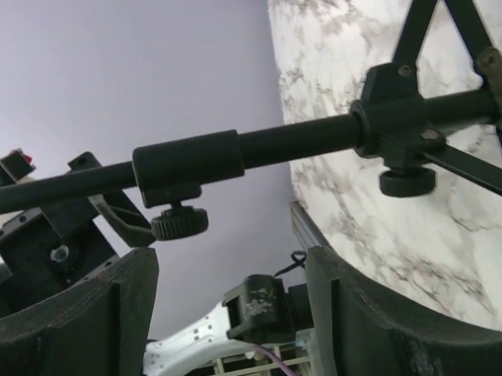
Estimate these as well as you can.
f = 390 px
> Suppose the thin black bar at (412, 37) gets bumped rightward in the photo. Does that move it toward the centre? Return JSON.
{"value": "no"}
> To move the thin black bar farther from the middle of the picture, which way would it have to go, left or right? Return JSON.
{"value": "right"}
